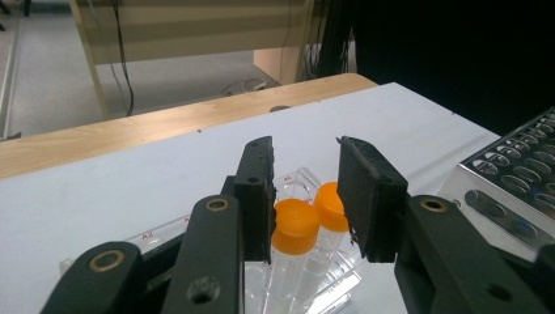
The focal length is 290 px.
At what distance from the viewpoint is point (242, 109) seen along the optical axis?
45.1 cm

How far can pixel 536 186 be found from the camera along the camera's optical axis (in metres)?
0.223

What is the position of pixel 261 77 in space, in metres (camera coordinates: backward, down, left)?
(-2.170, -0.605, 0.123)

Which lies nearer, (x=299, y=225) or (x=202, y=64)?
(x=299, y=225)

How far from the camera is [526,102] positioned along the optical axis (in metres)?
0.851

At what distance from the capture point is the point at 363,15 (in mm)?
1346

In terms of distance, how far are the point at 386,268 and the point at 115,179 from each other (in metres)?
0.265

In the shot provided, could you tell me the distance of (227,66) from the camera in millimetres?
2280

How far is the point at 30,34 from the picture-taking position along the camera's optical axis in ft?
7.704

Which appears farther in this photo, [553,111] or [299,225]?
[553,111]

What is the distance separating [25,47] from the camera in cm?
213.4

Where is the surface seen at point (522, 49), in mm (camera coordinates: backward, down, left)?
(-824, -315, -717)

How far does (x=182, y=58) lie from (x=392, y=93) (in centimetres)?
215.7

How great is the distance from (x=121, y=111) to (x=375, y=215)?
68.83 inches

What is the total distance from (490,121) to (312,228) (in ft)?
3.687

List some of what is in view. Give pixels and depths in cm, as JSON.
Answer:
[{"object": "orange-capped tube", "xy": [296, 226], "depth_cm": 9.5}]

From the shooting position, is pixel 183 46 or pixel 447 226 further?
pixel 183 46

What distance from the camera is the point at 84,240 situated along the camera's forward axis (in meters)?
0.227
